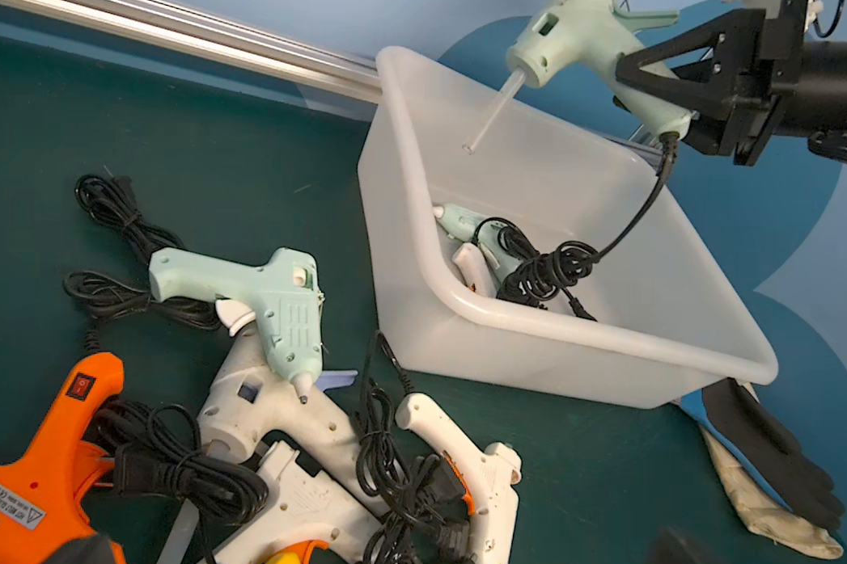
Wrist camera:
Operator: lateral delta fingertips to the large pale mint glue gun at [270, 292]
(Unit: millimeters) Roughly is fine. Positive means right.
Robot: -74
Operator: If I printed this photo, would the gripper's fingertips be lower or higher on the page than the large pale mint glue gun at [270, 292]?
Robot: Lower
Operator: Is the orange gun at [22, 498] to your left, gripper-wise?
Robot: Yes
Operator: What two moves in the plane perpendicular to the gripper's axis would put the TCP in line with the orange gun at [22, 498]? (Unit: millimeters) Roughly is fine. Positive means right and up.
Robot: [-170, -133]
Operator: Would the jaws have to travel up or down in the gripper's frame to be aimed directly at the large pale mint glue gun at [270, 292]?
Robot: down
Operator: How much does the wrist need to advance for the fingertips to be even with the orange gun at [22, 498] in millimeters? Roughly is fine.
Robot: 108
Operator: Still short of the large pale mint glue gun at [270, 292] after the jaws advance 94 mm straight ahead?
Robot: Yes
